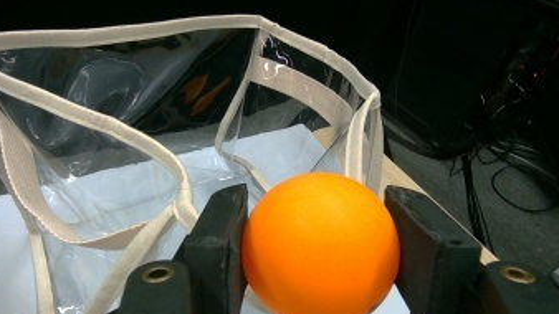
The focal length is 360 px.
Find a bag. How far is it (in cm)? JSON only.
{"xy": [126, 139], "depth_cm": 20.4}
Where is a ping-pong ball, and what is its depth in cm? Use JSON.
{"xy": [320, 242], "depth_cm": 8.1}
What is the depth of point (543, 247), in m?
1.29
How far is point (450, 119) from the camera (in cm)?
152.0
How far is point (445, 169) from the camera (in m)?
1.56
